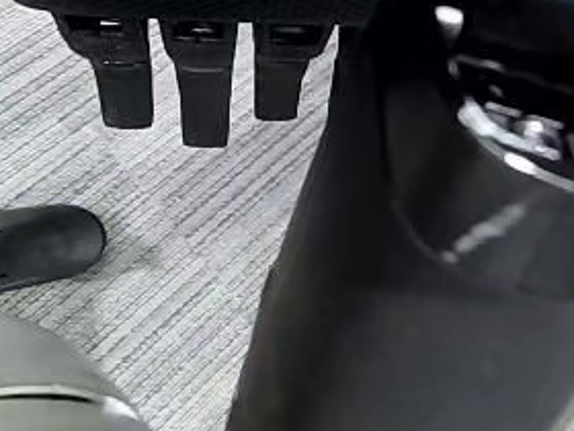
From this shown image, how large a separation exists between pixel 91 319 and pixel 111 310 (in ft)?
0.066

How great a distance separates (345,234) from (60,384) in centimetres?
10.7

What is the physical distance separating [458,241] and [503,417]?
26 mm

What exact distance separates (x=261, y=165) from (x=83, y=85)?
0.666ft

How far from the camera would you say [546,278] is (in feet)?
0.211

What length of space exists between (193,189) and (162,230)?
52mm

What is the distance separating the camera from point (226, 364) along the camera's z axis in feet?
2.175

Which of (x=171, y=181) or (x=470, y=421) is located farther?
(x=171, y=181)

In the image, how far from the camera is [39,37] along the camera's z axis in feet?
1.919

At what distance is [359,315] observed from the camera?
0.075 meters

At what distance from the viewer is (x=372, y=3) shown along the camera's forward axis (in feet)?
0.258

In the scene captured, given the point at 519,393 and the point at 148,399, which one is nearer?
the point at 519,393

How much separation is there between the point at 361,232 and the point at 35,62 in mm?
597

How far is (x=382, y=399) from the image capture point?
7.9 centimetres

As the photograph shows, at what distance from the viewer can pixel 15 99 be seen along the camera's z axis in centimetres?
58.7

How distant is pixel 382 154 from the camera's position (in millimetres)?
66

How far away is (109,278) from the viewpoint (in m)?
0.624

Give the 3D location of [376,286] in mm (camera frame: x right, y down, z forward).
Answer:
(10, 8, 71)

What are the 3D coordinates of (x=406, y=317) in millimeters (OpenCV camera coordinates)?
(13, 11, 71)

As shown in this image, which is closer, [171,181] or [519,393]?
[519,393]

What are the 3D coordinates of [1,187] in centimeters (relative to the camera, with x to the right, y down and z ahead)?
(-26.8, -2.7, 58.4)
